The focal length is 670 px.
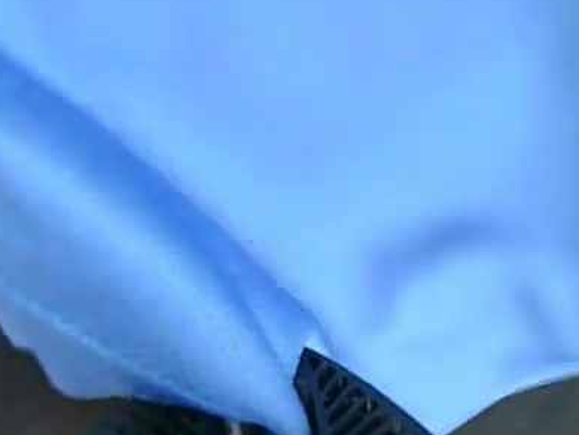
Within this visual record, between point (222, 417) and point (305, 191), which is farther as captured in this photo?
point (305, 191)

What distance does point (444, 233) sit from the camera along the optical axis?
0.149 m

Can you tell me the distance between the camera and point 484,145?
144 mm

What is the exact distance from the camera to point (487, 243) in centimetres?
15.0

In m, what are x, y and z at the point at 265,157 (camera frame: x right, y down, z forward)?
(-0.005, -0.012, 0.140)

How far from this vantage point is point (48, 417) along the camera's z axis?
184 millimetres

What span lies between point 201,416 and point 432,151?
73 mm

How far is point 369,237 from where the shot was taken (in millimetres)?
148

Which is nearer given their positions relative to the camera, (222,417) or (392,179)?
(222,417)

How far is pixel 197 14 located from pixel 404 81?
0.043 m

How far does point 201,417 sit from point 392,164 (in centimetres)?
6.7

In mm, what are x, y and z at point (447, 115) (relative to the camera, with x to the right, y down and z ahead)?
(33, -21, 141)

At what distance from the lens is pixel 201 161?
138 mm

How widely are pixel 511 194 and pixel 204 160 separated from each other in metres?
0.066

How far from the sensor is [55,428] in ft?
0.609

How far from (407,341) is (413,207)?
0.104 ft

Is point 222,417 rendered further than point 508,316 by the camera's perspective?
No

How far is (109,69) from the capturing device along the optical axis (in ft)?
0.434

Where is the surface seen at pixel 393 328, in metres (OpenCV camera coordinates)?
(0.024, 0.025, 0.154)

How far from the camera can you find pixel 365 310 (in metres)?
0.151
